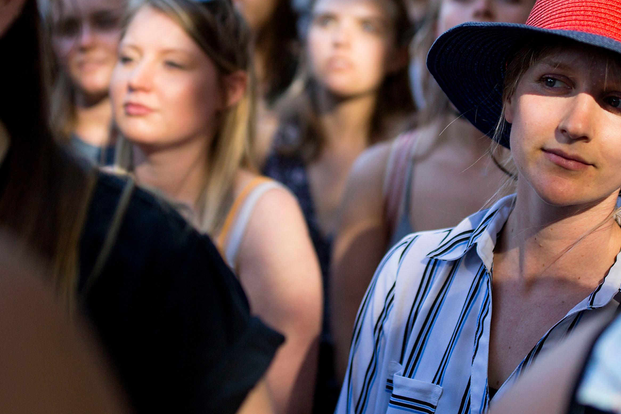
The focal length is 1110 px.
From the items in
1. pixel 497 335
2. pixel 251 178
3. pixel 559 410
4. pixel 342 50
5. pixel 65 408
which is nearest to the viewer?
pixel 65 408

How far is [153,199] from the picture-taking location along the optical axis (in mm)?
1865

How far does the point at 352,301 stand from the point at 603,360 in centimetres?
240

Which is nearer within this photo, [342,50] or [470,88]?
[470,88]

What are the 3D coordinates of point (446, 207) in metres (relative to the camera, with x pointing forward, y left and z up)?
(3.58, -0.44, 0.00)

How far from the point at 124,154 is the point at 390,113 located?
1468 mm

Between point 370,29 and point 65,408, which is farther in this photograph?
point 370,29

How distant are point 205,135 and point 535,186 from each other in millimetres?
1581

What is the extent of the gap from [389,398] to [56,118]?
36.5 inches

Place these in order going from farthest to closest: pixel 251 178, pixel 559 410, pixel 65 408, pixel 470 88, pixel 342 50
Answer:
pixel 342 50
pixel 251 178
pixel 470 88
pixel 559 410
pixel 65 408

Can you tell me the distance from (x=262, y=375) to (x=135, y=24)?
2.41 metres

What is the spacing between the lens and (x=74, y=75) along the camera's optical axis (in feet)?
16.1

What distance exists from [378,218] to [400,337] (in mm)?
1315

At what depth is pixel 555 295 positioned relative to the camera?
2432mm

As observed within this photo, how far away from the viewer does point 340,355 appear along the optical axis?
362cm

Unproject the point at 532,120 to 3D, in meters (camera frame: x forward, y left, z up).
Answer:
(2.46, -0.50, 0.20)

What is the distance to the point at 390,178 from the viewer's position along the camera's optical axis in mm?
3819

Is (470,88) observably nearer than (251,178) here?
Yes

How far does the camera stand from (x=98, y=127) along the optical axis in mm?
4931

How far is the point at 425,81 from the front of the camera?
403 centimetres

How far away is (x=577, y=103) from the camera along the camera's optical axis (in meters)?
2.42

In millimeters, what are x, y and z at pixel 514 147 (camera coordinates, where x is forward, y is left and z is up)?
(2501, -469, 137)

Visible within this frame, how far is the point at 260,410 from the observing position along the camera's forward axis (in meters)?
1.70
